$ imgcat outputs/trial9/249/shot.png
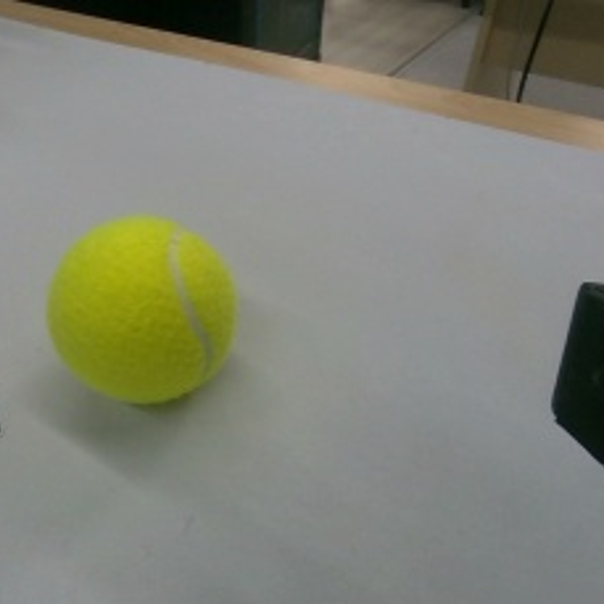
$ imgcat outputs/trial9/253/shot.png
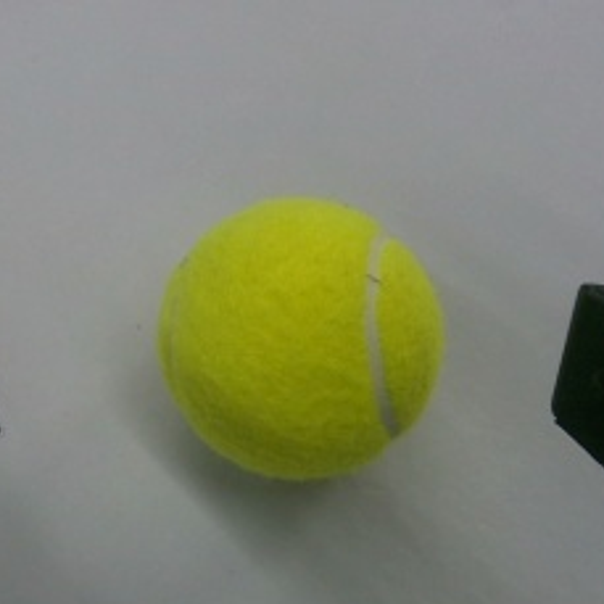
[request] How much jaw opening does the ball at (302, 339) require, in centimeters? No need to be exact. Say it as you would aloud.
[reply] six centimetres
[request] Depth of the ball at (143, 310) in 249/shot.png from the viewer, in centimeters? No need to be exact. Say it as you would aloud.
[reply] eighteen centimetres
